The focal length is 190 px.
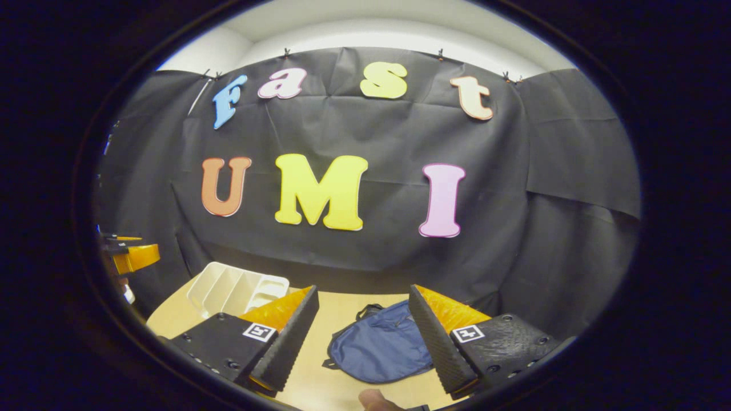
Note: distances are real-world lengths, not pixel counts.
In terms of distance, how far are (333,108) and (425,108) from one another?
1.197ft

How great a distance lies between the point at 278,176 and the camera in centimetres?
68.3

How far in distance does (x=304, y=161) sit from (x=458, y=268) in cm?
78.2

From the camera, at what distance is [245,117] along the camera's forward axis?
0.65m

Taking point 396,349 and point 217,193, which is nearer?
point 396,349

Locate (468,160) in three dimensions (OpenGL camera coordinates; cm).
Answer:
(40.8, 27.1, -59.6)

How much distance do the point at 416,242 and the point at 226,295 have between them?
0.75 meters

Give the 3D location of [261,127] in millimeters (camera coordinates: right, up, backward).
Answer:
(-449, 488, -653)

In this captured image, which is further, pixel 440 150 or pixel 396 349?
pixel 440 150

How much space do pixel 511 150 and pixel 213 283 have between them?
1354 mm

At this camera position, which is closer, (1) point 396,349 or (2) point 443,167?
(1) point 396,349

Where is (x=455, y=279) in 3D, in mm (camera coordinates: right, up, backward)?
(402, -276, -698)

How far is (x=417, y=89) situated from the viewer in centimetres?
56.9

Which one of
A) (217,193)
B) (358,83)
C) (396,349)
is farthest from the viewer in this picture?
(217,193)

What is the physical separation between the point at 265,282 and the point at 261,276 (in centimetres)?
3.3

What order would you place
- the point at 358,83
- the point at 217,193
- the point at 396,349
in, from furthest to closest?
the point at 217,193
the point at 358,83
the point at 396,349

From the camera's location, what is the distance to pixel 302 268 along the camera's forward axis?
72.4 cm

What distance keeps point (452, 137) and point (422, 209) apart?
1.134ft

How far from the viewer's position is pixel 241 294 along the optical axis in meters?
0.51

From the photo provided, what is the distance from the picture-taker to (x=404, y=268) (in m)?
0.70

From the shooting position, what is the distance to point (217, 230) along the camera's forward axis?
70.9 cm

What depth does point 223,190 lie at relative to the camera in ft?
2.26

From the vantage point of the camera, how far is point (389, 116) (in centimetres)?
60.6
